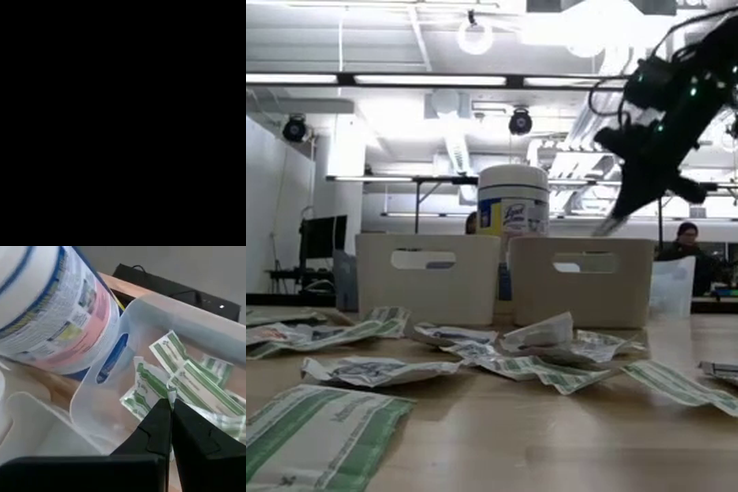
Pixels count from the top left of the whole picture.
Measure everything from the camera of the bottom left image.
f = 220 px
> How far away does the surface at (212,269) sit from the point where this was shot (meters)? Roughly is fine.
about 1.13 meters
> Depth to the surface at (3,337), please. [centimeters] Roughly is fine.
about 15 centimeters
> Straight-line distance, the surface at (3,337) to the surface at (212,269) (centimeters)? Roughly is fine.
about 124 centimeters
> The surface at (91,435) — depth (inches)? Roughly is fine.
about 8 inches
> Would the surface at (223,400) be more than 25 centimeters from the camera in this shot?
no
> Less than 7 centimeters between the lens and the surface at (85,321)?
no
